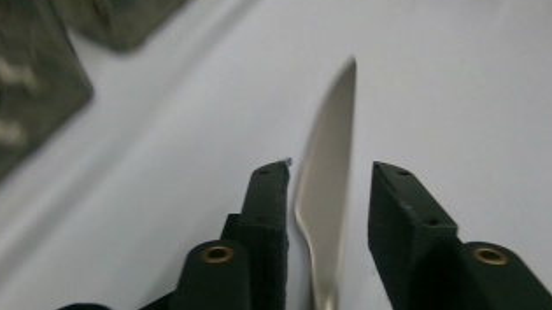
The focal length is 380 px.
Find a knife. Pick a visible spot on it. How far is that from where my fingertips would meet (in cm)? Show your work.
Where the fingertips would meet: pixel (328, 195), depth ≈ 11.4 cm
Knife: pixel (325, 167), depth ≈ 17.1 cm
Ahead = object depth − fingertip depth = 17.1 − 11.4 = 5.7 cm
Right of the fingertips ≈ 0.3 cm
Down from the fingertips ≈ -0.9 cm
Straight-line distance = √(ahead² + right² + down²) = √(5.7² + 0.3² + (-0.9)²) = 5.8 cm
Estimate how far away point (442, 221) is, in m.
0.074
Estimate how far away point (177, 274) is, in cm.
14.2
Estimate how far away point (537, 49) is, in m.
0.224
